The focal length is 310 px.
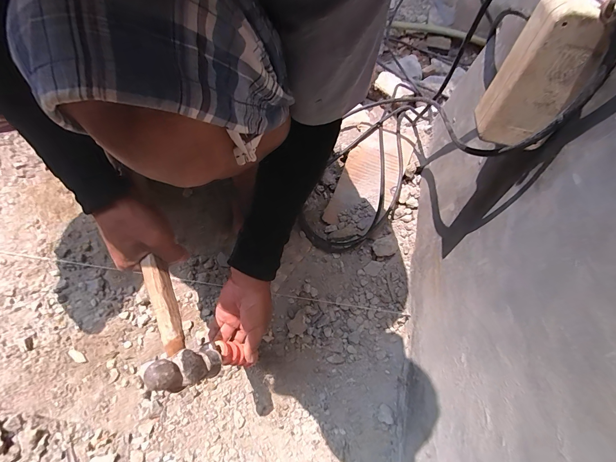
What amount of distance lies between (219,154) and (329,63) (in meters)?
0.136

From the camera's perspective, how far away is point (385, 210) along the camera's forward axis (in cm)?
61.8

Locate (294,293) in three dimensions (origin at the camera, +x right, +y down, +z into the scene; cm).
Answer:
(-2.6, 12.1, 59.7)

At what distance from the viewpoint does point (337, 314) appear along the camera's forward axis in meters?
0.588

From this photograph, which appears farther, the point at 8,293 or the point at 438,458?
the point at 8,293

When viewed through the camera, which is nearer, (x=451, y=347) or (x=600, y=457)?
(x=600, y=457)

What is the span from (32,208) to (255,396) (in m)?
0.594

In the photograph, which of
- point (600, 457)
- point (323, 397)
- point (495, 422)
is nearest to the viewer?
point (600, 457)

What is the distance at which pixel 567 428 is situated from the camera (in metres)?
0.209

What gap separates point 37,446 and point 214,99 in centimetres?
76.5

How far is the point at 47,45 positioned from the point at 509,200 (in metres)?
0.379

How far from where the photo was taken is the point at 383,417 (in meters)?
0.532

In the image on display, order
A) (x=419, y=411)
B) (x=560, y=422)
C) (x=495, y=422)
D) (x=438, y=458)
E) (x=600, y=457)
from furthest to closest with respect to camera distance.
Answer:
1. (x=419, y=411)
2. (x=438, y=458)
3. (x=495, y=422)
4. (x=560, y=422)
5. (x=600, y=457)

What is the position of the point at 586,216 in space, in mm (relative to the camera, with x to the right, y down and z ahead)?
(196, -10, 217)

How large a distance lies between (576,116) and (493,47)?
220 mm

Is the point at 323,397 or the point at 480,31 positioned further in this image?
the point at 480,31

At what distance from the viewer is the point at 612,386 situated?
0.184 metres

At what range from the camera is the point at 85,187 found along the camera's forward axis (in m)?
0.355

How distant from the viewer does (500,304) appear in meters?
0.306

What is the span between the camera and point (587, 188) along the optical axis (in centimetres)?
22.2

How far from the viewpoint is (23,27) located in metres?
0.145

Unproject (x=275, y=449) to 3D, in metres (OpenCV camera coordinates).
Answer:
(-0.060, 0.396, 0.558)

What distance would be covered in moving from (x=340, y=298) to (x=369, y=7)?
1.545 ft
